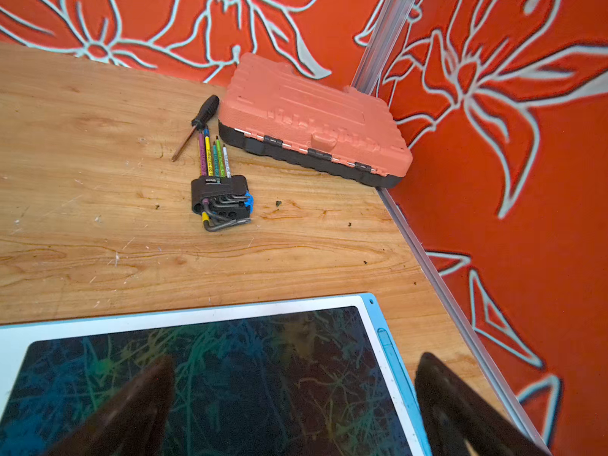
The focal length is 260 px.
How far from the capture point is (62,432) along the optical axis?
0.132 meters

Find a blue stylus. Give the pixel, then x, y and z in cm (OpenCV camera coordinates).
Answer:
[391, 355], at (7.3, 10.0, 21.8)

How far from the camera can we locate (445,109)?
0.377 m

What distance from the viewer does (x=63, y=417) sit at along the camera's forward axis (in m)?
0.136

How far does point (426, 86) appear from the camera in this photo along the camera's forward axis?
0.410 m

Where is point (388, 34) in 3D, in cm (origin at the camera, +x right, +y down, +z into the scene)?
(16.0, -34.2, 48.3)

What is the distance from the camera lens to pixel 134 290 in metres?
0.192

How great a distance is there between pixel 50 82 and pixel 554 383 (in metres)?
0.660

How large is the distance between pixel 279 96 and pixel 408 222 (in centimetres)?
27.7

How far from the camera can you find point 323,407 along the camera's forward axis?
0.583ft

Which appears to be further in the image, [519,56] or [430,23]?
[430,23]

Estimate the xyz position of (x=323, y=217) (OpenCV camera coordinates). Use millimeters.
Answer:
(22, -12, 307)

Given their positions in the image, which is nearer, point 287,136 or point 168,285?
point 168,285

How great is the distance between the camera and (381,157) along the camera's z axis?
0.345 metres

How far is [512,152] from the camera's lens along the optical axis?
0.299 m

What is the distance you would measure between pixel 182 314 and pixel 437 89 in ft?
1.442

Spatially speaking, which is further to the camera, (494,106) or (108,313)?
(494,106)

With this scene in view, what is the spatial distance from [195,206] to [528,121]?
1.193 ft
